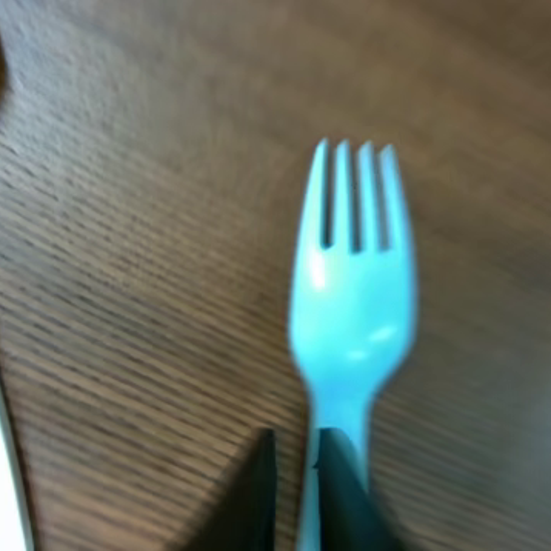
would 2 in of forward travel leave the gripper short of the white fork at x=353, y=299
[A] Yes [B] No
[B]
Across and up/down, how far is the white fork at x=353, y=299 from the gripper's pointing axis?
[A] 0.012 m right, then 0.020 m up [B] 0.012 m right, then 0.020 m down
[A]
